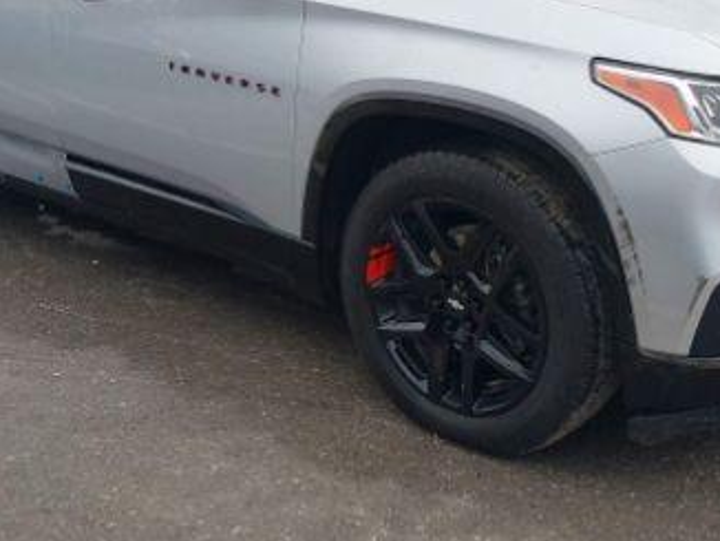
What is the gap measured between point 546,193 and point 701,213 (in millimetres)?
406

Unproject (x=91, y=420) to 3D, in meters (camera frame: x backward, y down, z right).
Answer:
(-3.43, 0.43, -0.77)

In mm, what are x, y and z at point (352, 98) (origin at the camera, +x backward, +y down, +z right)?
(-3040, -458, -21)

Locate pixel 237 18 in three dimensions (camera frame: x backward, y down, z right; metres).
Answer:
(-3.34, -0.74, -0.36)

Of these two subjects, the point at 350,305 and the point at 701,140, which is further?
the point at 350,305

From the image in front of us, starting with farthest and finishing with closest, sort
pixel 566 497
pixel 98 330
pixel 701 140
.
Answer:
pixel 98 330, pixel 566 497, pixel 701 140

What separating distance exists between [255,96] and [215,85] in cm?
17

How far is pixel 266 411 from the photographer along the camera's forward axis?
3.48 meters

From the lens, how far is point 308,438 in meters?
3.31

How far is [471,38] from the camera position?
2795 millimetres

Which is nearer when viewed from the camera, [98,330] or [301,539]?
[301,539]

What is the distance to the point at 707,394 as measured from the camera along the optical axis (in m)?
2.70

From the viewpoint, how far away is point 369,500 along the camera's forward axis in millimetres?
2985

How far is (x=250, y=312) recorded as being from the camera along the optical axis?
422 centimetres

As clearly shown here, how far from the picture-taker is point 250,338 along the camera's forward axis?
3988 millimetres

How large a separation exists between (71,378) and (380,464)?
112cm

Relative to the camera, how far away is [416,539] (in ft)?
9.26

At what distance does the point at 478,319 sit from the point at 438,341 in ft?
0.59

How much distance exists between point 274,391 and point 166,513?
0.72 m

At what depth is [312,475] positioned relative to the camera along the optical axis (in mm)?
3105

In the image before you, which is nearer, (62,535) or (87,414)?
(62,535)

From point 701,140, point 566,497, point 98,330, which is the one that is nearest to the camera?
point 701,140

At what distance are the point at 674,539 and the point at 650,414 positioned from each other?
0.31m
